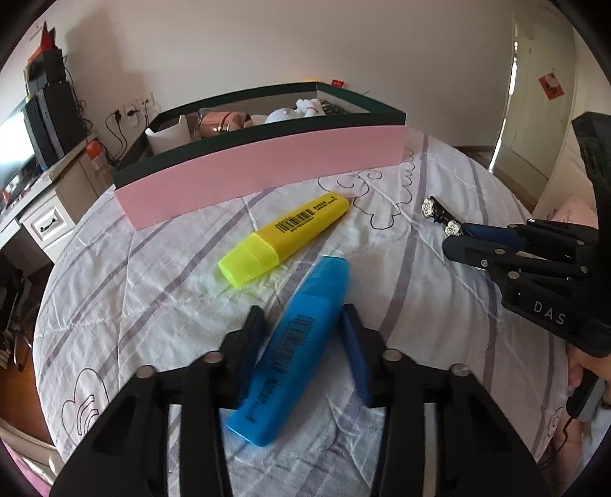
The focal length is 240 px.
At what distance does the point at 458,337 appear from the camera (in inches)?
3.97

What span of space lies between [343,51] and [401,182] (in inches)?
53.50

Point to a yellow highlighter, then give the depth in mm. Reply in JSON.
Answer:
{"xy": [285, 236], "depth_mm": 141}

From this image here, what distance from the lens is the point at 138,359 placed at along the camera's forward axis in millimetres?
100

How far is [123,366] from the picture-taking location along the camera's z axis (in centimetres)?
9.5

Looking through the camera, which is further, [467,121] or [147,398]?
[467,121]

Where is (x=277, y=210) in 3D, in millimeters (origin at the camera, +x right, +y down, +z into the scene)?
(-17, -31, 179)

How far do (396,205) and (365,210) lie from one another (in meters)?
0.03

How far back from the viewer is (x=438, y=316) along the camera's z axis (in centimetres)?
11.1

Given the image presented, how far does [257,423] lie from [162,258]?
129mm

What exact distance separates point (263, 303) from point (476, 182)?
0.25m

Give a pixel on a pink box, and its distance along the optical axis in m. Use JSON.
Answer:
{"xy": [267, 171], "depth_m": 0.189}

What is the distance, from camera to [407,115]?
1.43 meters

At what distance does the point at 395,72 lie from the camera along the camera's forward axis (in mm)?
1155

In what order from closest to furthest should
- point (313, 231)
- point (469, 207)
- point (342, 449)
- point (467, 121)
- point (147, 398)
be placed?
point (147, 398)
point (342, 449)
point (313, 231)
point (469, 207)
point (467, 121)

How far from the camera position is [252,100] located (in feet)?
1.06

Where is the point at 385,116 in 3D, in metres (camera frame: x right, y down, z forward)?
(0.081, -0.127, 0.185)

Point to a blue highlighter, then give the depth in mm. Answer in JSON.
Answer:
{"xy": [298, 344], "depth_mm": 96}

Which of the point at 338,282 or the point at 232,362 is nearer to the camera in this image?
the point at 232,362

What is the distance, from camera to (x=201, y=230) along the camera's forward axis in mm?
169
